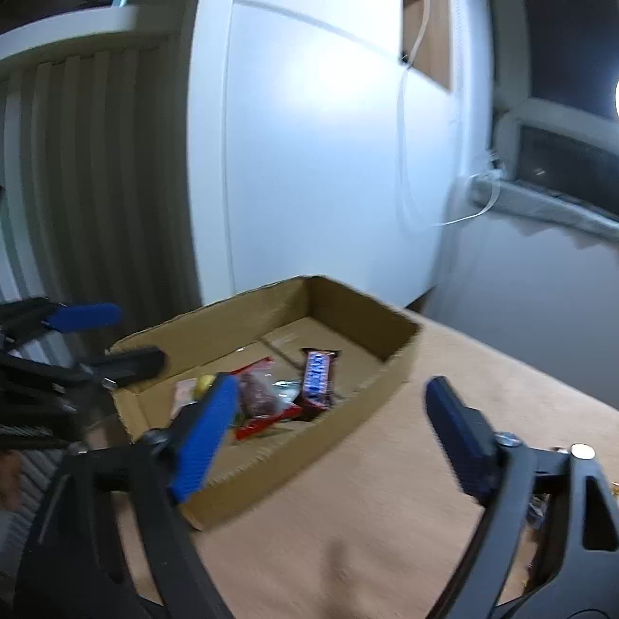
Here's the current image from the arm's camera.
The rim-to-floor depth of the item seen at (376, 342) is 5.9cm.
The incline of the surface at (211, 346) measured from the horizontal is 82 deg.
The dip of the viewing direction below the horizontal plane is 31 deg.
